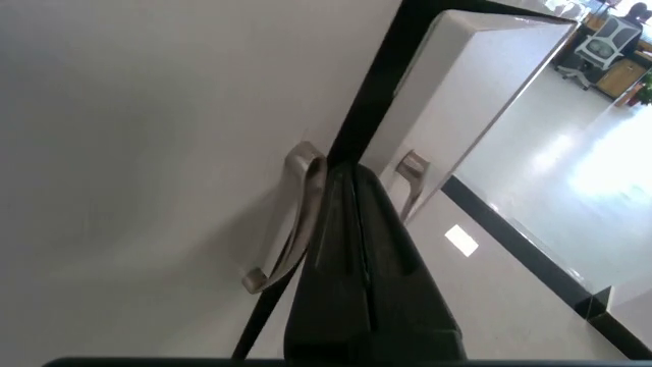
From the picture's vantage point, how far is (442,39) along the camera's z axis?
0.097 metres

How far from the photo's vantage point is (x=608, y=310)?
120.7 centimetres

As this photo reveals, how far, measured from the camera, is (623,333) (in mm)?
1181

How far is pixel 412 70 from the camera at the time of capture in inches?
4.10

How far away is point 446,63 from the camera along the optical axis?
3.93 inches
